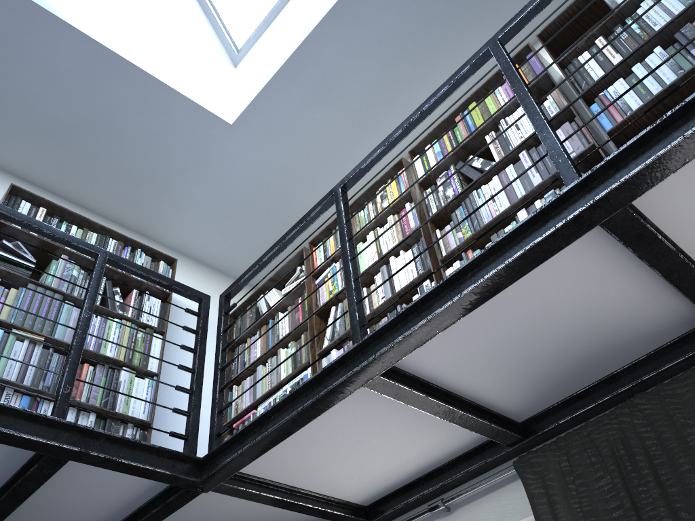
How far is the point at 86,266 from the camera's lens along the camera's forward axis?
3408 mm

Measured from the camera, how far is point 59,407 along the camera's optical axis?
2.09m

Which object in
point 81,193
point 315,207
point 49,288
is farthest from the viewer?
point 81,193

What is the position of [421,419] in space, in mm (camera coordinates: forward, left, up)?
(2260, -279, -689)

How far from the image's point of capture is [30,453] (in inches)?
85.0

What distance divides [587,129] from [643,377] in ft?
3.30

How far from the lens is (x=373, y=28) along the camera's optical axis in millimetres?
3297

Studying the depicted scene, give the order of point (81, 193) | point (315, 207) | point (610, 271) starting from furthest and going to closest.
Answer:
point (81, 193) > point (315, 207) > point (610, 271)

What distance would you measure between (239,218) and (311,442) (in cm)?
216

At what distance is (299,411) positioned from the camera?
1986 millimetres

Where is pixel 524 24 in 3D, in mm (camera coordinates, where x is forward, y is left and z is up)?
(2060, -608, 728)

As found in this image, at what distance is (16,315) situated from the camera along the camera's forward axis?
2.89 meters

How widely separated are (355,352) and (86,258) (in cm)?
209

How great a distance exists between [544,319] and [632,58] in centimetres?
129

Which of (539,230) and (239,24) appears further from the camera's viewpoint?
(239,24)

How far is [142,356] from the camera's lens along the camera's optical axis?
10.6ft

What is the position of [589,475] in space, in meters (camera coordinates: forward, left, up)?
(2.04, -0.82, -0.81)

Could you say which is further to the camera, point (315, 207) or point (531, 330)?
point (315, 207)

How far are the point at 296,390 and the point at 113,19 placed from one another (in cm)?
253

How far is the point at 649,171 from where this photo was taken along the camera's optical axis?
4.58 feet

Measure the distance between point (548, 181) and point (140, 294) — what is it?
242cm

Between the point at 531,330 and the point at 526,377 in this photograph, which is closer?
the point at 531,330

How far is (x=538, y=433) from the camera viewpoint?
89.3 inches
